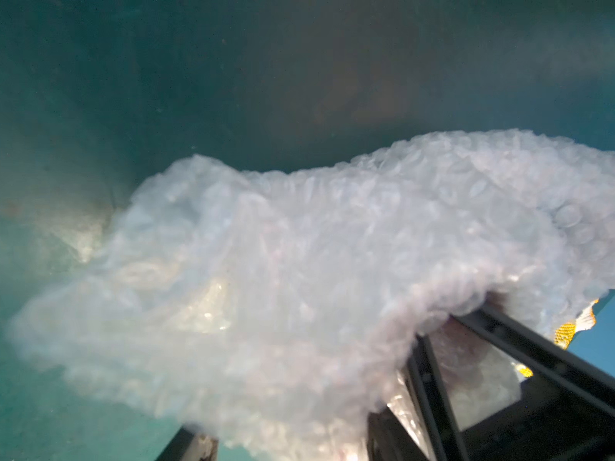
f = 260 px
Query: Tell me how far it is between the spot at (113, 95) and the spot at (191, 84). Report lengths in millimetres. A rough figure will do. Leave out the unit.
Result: 26
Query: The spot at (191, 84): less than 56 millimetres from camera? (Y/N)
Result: N.
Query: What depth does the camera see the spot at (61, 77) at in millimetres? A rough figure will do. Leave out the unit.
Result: 76
